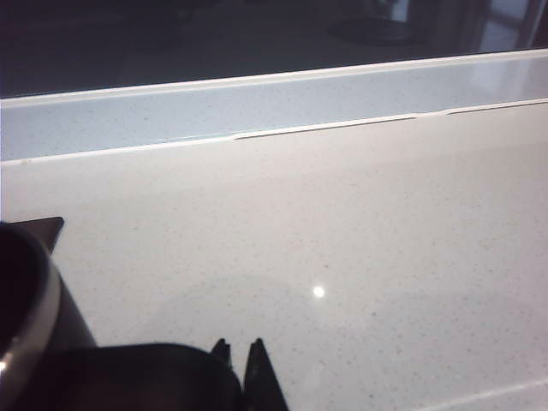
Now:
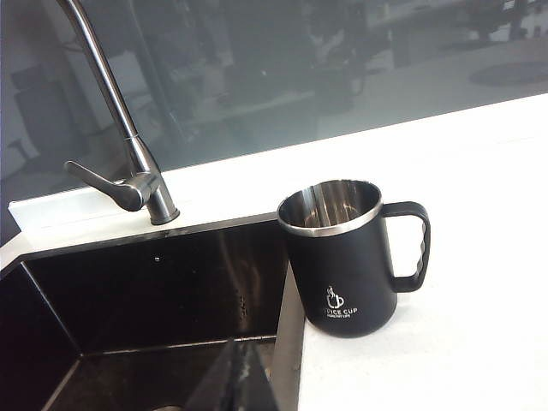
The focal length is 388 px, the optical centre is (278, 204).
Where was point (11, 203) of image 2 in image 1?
out of view
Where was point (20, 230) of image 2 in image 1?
out of view
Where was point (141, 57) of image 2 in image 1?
out of view
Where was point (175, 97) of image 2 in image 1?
out of view
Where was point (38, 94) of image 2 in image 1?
out of view
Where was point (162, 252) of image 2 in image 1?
out of view
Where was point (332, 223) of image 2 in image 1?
out of view
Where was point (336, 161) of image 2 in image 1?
[126, 134]
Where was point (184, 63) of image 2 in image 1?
out of view
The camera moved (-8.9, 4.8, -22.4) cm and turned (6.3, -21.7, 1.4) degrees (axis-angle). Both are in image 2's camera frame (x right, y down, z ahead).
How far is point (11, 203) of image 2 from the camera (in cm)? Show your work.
Same point in image 1: out of view, so can't triangulate
Depth ≈ 74.0 cm
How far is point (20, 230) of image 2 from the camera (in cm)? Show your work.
Same point in image 1: out of view, so can't triangulate
Depth ≈ 76.8 cm
